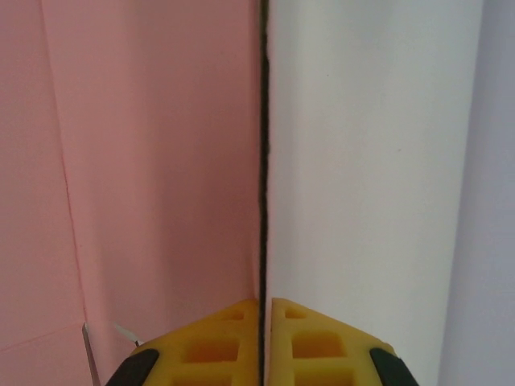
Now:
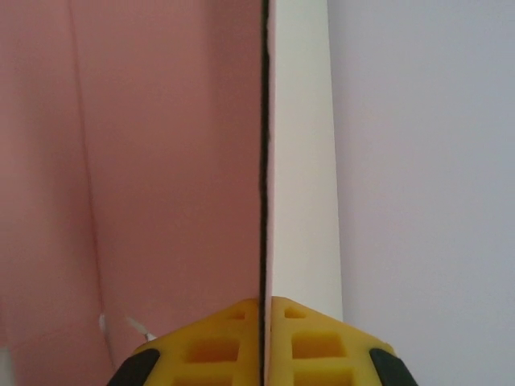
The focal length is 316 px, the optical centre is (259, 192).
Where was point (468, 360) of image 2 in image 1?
out of view
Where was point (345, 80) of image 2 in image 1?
[485, 148]
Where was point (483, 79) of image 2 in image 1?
out of view
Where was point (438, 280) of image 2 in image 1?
out of view
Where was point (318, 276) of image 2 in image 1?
[417, 343]
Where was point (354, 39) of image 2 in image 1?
[503, 110]
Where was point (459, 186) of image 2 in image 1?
out of view
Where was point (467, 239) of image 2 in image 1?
out of view
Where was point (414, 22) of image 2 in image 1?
out of view
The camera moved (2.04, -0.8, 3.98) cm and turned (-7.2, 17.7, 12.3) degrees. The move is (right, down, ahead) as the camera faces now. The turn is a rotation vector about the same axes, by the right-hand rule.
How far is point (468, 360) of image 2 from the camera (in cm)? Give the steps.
Same point in image 1: out of view, so can't triangulate
Depth ≈ 48.7 cm
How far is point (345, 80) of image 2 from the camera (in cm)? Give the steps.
Same point in image 1: (485, 148)
Lens distortion: small
Corrected for the turn = (485, 148) rotated by (7.2, -17.7, -12.3) degrees = (350, 83)
Parallax in x = 350 − 345 = 5 px, too small to triangulate
Depth ≈ 43.7 cm
